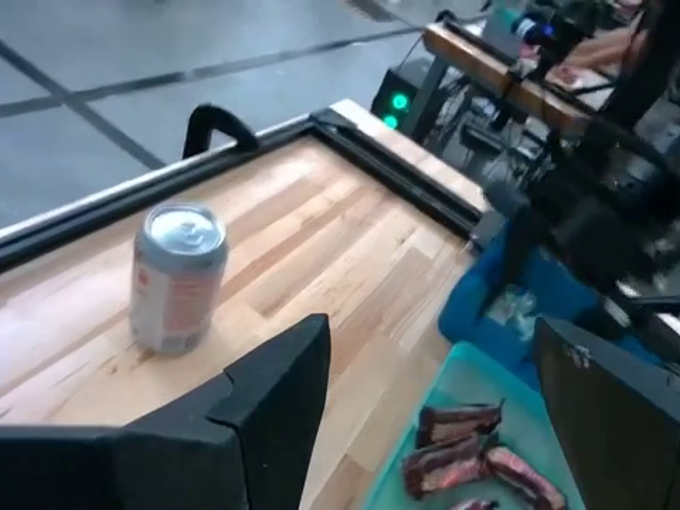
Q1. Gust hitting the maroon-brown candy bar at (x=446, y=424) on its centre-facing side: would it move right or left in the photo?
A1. right

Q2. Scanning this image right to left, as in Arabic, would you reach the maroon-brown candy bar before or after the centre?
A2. before

